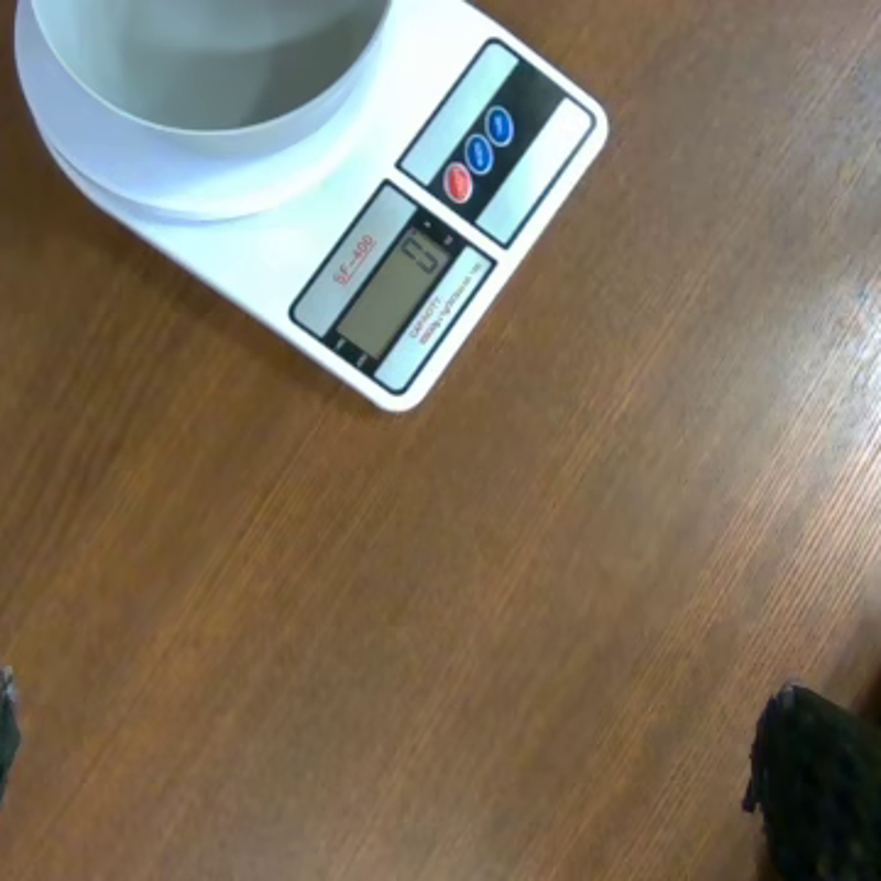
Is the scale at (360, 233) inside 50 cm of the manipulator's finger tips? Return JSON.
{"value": true}

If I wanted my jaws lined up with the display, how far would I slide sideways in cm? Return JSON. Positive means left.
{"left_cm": -0.3}

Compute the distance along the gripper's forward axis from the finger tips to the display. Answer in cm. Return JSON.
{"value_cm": 24.0}

